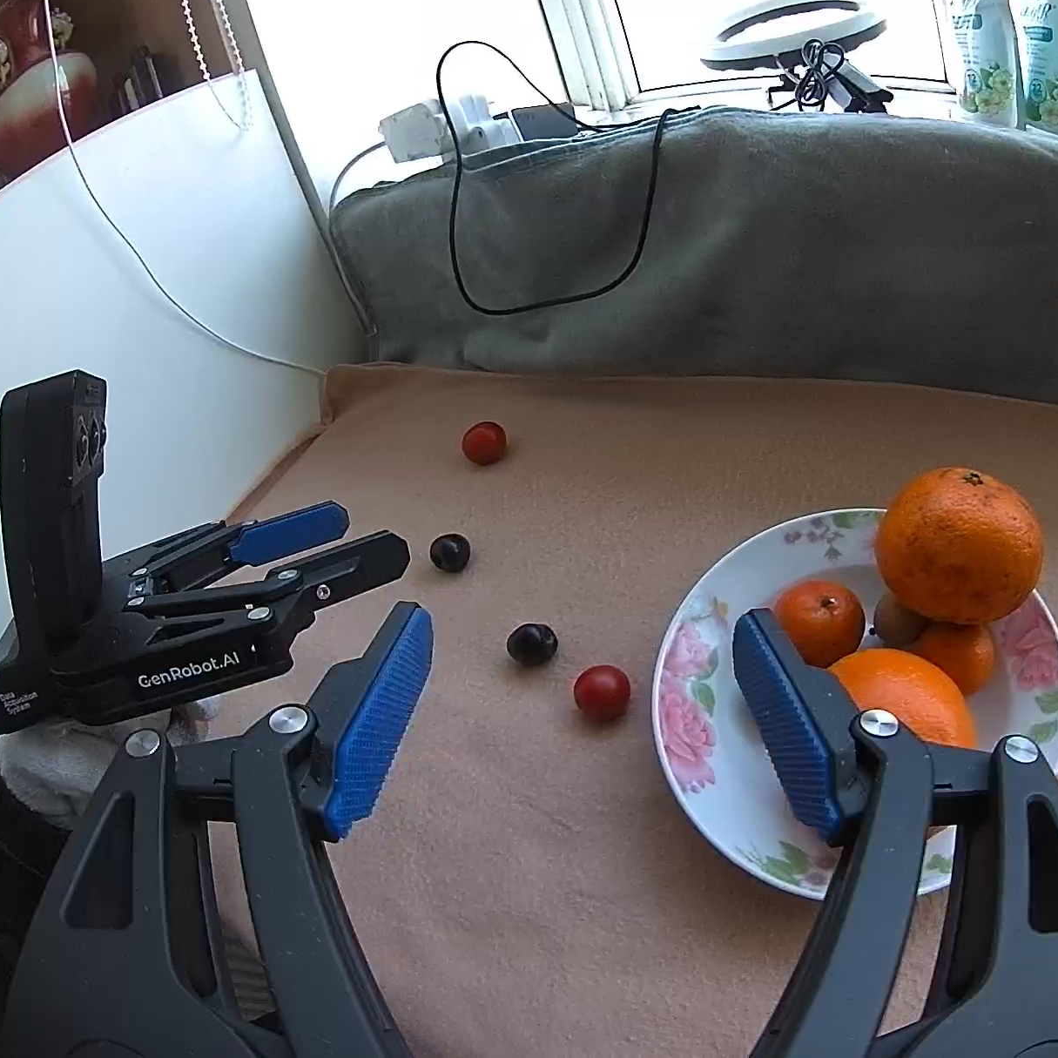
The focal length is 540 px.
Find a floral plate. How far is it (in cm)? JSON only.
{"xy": [712, 753], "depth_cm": 18.0}
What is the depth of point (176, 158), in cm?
30.5
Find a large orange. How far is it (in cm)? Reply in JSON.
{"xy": [959, 544], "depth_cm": 14.9}
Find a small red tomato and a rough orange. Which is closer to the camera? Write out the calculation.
Small red tomato: at (601, 690), depth ≈ 21.9 cm
Rough orange: at (818, 616), depth ≈ 19.6 cm
Compare the depths: 19.6 < 21.9
Answer: rough orange
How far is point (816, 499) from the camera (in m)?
0.29
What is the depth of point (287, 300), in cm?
45.4
